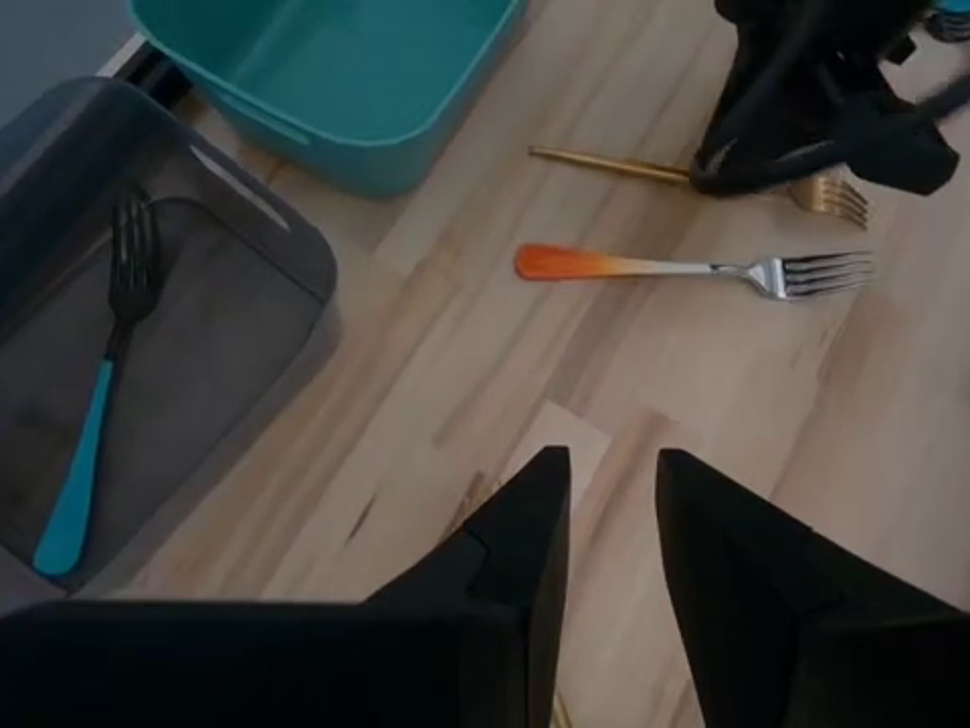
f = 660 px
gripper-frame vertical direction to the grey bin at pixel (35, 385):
down
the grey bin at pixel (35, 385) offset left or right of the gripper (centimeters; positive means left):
25.8
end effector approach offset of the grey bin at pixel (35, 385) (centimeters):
18.5
